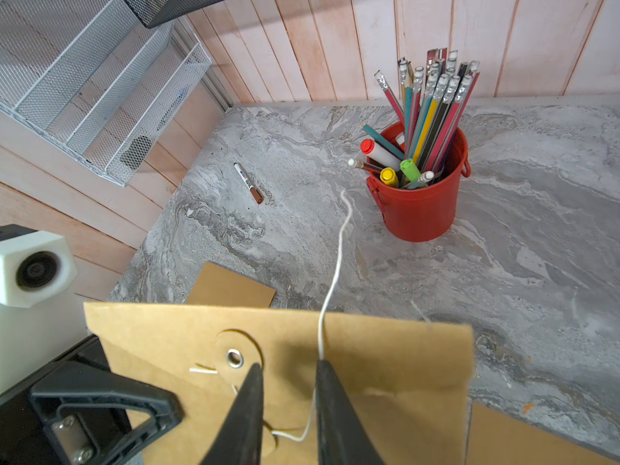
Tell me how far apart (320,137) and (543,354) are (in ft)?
1.44

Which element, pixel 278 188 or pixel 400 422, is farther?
pixel 278 188

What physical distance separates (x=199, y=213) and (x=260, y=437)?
1.809 ft

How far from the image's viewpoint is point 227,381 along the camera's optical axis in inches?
4.35

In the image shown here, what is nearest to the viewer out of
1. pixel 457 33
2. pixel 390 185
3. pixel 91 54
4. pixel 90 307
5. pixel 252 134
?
pixel 90 307

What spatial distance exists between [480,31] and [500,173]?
0.19 metres

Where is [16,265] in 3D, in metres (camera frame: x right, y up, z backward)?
(-0.146, -0.015, -0.119)

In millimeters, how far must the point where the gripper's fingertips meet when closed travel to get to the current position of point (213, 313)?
38

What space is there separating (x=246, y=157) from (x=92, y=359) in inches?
19.92

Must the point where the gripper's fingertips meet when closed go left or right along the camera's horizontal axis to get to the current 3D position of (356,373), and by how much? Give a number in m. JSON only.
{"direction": "right", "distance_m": 0.022}

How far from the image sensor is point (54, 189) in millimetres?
472

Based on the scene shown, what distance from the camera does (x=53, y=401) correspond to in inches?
5.12

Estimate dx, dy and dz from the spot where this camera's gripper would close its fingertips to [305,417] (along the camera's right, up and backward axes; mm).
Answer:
(4, -20, -10)

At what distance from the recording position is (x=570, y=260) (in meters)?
0.30

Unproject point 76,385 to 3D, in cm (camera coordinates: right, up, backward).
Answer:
(-12.0, -7.4, -12.6)

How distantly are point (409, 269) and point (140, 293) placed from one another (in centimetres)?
53.1

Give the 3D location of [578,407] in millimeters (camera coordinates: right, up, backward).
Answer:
(237, -144, -250)

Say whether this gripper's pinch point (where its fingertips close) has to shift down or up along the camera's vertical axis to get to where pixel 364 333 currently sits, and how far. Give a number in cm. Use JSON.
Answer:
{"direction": "up", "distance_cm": 1.9}

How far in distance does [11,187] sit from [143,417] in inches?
21.91

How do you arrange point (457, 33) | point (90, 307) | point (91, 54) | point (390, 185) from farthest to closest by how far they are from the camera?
point (91, 54), point (457, 33), point (390, 185), point (90, 307)

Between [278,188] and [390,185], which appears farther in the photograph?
[278,188]

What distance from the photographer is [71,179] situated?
489 millimetres

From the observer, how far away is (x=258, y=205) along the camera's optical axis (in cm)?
51.0

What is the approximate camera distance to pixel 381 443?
0.327 feet

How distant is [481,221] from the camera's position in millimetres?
345

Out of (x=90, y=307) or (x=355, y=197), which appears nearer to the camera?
(x=90, y=307)

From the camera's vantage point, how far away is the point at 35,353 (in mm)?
141
